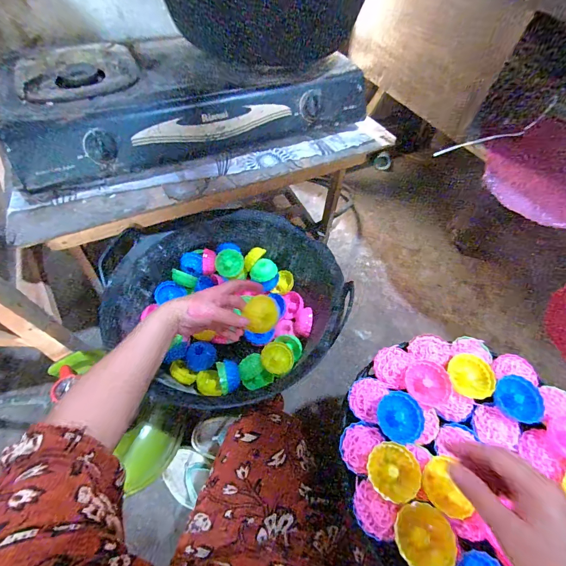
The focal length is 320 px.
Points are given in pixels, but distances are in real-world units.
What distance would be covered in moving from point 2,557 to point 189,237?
0.566 metres

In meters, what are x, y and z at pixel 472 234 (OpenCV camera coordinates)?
(0.676, -0.174, 1.142)

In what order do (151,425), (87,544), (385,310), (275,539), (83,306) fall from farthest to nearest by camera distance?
(385,310) > (83,306) > (151,425) > (275,539) > (87,544)

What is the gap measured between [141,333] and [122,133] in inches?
15.13

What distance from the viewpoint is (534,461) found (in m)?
0.407

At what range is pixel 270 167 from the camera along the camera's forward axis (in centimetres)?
66.8

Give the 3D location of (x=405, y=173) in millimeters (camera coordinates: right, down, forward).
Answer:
(529, -473, 1377)

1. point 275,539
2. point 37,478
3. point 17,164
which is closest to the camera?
point 37,478

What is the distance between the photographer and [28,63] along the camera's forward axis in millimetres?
627

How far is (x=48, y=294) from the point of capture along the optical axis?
2.132 ft

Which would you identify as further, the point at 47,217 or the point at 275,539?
the point at 47,217

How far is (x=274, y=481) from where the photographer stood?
47.1 centimetres

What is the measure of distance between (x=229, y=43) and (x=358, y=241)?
75.2cm

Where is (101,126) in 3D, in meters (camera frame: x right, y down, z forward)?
(-0.309, -0.266, 0.543)

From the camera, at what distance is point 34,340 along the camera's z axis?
59.9 cm

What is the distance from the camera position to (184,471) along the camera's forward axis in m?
0.704

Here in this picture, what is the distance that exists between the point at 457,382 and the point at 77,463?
0.460 metres

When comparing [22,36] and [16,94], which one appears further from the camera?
[22,36]

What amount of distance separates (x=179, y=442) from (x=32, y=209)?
0.530m

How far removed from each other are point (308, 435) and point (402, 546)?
207 mm

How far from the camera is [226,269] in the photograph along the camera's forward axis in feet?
2.339

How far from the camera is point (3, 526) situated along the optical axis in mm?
212

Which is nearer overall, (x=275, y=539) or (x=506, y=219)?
(x=275, y=539)
